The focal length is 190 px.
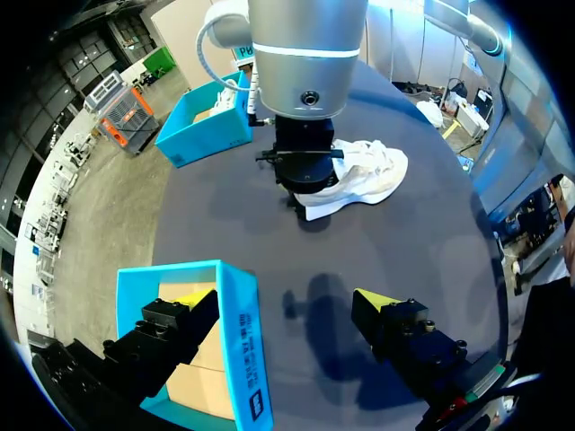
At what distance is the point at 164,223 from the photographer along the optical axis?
50.2 centimetres

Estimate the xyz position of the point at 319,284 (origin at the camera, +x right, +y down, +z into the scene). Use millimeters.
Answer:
(65, 124, 349)

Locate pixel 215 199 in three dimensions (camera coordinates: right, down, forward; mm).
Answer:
(-193, -55, 491)

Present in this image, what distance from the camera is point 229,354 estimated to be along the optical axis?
0.202 m

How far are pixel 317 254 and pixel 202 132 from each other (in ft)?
1.545

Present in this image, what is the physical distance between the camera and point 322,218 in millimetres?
405

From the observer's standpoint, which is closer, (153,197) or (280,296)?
(280,296)

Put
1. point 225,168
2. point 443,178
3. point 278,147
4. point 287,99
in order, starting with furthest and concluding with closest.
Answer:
1. point 225,168
2. point 443,178
3. point 278,147
4. point 287,99

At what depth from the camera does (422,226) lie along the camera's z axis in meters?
0.344

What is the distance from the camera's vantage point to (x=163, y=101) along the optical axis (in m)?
3.236

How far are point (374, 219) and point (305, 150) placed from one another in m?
0.243

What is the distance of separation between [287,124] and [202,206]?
0.386 meters

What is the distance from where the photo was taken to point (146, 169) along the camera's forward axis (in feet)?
6.790

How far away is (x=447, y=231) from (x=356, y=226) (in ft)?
0.778

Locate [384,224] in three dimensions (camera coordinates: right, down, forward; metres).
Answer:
(0.212, 0.010, 0.368)

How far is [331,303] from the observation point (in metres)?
0.328

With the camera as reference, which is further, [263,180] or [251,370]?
[263,180]

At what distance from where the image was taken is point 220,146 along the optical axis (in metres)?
0.557

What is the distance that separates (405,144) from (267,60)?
50.0 cm

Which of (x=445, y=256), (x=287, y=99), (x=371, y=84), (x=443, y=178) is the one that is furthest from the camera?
(x=371, y=84)

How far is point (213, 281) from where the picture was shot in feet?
1.226

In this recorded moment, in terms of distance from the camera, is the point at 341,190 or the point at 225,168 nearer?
the point at 341,190

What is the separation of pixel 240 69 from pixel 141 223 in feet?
6.225
